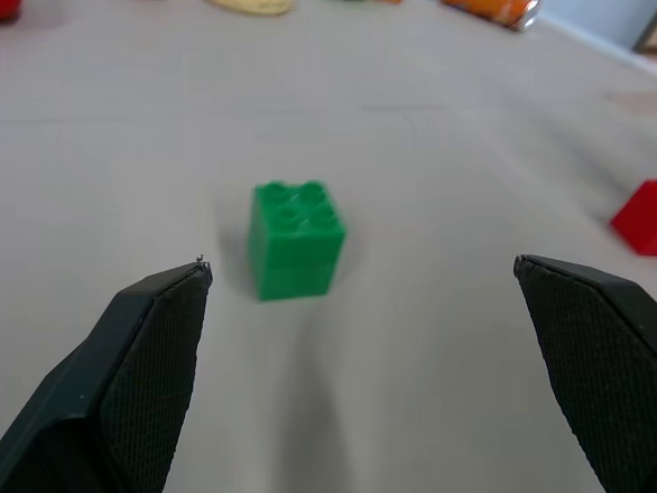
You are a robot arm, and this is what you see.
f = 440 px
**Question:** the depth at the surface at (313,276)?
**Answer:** About 19 cm.

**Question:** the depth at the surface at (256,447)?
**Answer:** About 14 cm.

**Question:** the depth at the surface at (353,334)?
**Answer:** About 19 cm.

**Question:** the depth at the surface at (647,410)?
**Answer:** About 6 cm.

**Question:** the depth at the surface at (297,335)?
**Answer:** About 18 cm.

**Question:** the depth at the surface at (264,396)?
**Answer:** About 16 cm.

